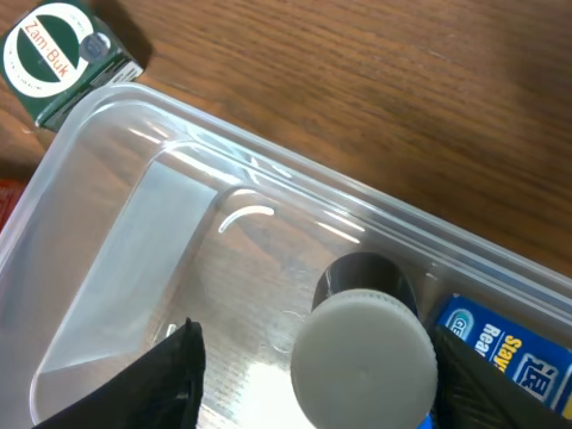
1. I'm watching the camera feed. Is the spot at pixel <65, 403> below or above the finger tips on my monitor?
below
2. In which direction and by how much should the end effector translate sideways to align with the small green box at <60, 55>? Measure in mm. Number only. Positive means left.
+139
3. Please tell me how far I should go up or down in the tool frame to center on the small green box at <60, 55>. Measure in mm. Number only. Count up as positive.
+63
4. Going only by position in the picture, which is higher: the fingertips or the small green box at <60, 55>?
the small green box at <60, 55>
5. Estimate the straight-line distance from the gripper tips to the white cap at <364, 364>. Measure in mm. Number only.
22
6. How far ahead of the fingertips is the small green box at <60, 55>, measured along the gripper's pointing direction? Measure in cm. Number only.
15.1
